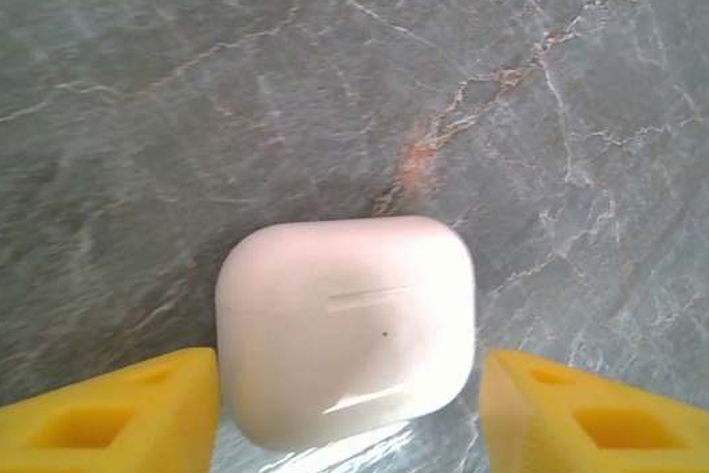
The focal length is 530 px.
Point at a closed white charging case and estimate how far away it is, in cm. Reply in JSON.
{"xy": [345, 329], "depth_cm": 10.1}
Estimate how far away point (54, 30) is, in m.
0.098
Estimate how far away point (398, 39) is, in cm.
13.9
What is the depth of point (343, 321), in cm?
10.1
